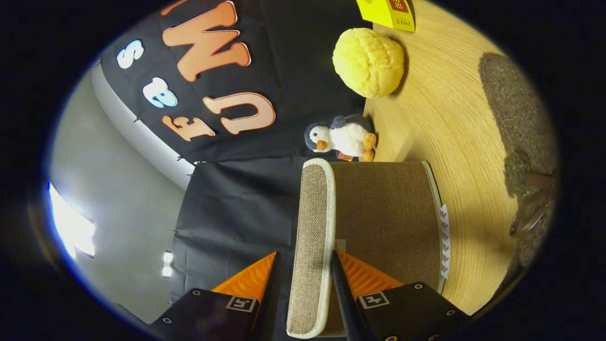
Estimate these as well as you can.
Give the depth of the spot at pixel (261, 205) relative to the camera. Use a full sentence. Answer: The depth of the spot at pixel (261, 205) is 1001 mm.
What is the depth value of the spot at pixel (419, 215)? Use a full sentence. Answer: In this image, the depth of the spot at pixel (419, 215) is roughly 162 mm.
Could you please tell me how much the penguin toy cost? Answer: Can't tell from the photo
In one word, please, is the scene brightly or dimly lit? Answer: Brightly
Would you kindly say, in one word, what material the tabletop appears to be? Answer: Wood
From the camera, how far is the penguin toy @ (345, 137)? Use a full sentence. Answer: From the viewpoint of this photo, the penguin toy @ (345, 137) is 466 mm away.
